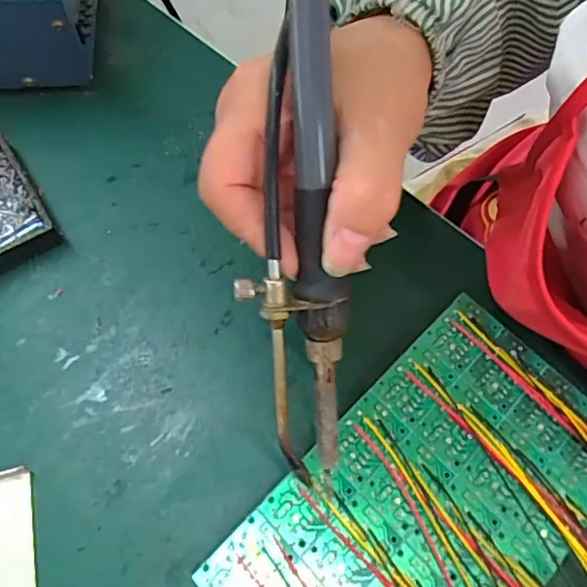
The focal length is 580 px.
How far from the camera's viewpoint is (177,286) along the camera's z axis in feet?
0.987

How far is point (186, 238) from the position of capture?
0.314 meters

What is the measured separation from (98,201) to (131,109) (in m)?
0.067

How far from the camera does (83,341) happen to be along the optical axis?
289mm

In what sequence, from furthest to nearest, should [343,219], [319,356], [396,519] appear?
[396,519] > [319,356] > [343,219]

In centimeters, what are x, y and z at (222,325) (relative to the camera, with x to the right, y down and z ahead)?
(-3.6, 1.5, 29.5)

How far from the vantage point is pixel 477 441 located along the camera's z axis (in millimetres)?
265

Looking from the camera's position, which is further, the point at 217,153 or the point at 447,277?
the point at 447,277

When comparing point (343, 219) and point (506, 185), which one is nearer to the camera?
point (343, 219)

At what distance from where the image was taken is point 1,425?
27.5 cm

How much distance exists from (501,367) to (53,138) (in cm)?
27.0

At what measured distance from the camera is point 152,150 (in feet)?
1.090

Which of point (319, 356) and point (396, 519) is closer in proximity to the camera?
point (319, 356)

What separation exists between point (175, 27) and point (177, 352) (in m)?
0.223

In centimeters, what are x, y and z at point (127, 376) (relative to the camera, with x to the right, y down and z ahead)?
(-7.9, 3.9, 28.4)

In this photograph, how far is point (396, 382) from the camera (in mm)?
274

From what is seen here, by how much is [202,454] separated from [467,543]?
0.394 feet

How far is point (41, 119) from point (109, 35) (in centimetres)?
8.2

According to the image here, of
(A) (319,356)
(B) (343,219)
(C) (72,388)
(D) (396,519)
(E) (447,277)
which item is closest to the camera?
(B) (343,219)

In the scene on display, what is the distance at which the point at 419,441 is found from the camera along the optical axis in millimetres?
265

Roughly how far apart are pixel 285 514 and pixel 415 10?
0.214 metres

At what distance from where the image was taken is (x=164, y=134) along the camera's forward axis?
33.6 cm

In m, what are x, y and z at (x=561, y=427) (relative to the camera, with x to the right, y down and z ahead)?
(0.123, 0.060, 0.270)
